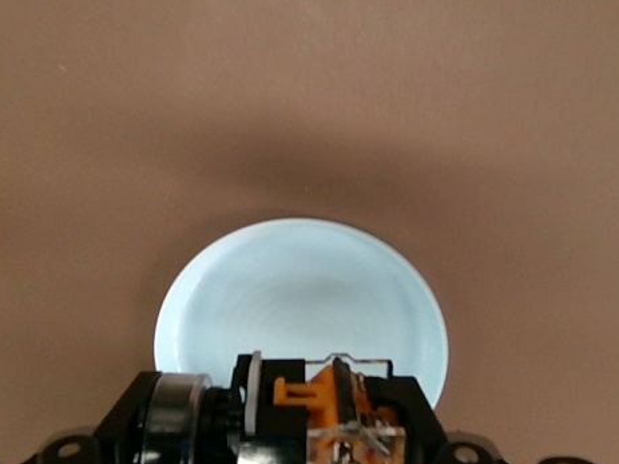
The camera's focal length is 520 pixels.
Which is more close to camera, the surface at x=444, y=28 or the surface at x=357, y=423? the surface at x=357, y=423
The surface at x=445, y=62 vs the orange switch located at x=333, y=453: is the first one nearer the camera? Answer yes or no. no
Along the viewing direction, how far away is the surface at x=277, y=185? 315 mm
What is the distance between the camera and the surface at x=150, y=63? 297 mm
